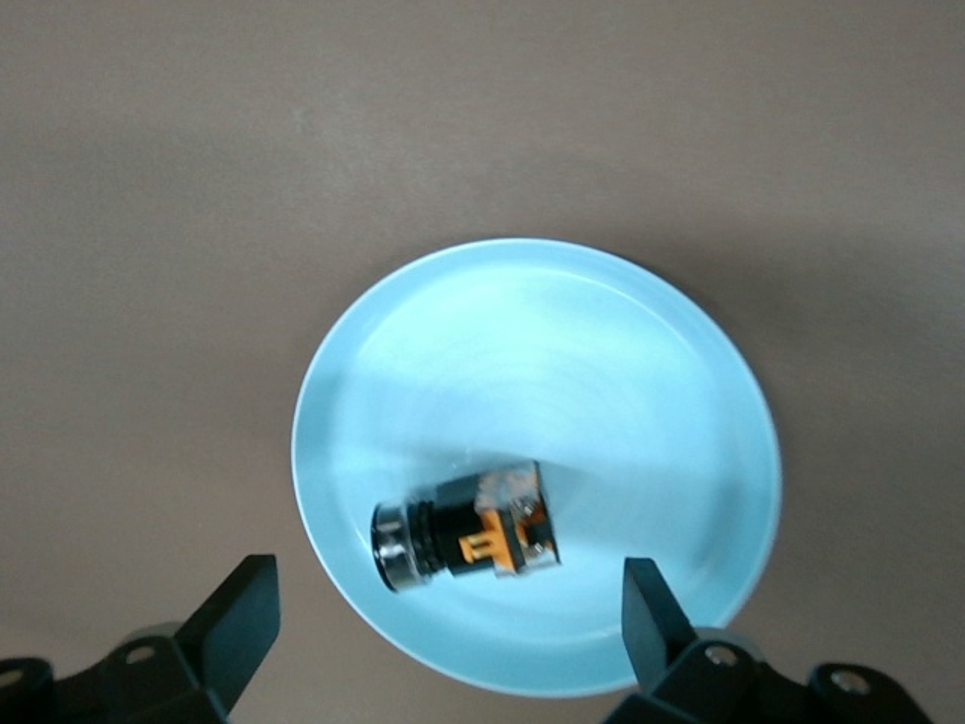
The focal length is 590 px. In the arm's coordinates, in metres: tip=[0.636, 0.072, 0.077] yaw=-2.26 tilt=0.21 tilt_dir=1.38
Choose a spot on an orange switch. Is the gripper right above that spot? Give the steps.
Orange switch: pixel (468, 542)
Where the gripper would land: (481, 520)
Gap right in the image ≈ -0.005 m
Gap up in the image ≈ -0.008 m
Image right, in the arm's axes = (cos(yaw), sin(yaw)) = (cos(-2.26), sin(-2.26)) = (-0.636, -0.772)
Image up, in the arm's axes = (-sin(yaw), cos(yaw)) = (0.772, -0.636)
Move = gap right × image right + gap up × image up = -0.005 × (-0.636, -0.772) + (-0.008) × (0.772, -0.636) = (-0.003, 0.009) m
Goal = tip + move = (0.636, 0.072) + (-0.003, 0.009) = (0.633, 0.081) m
Distance to move = √((-0.003)² + 0.009²) = 0.009 m
Lined up (within 0.02 m)? 0.009 < 0.02, so yes
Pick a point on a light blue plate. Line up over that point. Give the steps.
Light blue plate: pixel (634, 377)
Where the gripper would land: (481, 520)
Gap right in the image ≈ 0.052 m
Gap up in the image ≈ 0.047 m
Image right, in the arm's axes = (cos(yaw), sin(yaw)) = (cos(-2.26), sin(-2.26)) = (-0.636, -0.772)
Image up, in the arm's axes = (-sin(yaw), cos(yaw)) = (0.772, -0.636)
Move = gap right × image right + gap up × image up = 0.052 × (-0.636, -0.772) + 0.047 × (0.772, -0.636) = (0.003, -0.070) m
Goal = tip + move = (0.636, 0.072) + (0.003, -0.070) = (0.639, 0.002) m
Distance to move = √(0.003² + (-0.070)²) = 0.070 m
Lined up to begin with (within 0.02 m)? 0.070 ≥ 0.02, so no
